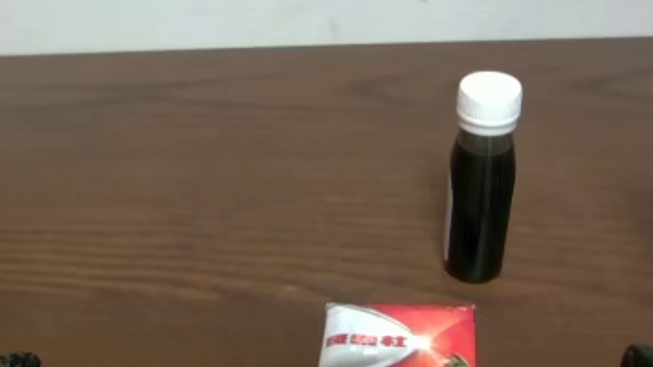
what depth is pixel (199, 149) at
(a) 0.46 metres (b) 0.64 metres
a
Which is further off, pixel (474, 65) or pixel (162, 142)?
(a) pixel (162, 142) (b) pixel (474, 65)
b
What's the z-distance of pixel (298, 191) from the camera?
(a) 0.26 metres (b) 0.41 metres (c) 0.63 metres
b
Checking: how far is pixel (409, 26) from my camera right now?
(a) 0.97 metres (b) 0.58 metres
b
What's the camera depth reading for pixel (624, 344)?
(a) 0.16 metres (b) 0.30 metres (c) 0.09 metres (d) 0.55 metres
b
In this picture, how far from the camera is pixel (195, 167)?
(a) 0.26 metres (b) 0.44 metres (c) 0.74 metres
b
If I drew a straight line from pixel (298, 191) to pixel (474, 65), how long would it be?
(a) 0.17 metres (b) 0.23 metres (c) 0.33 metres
b
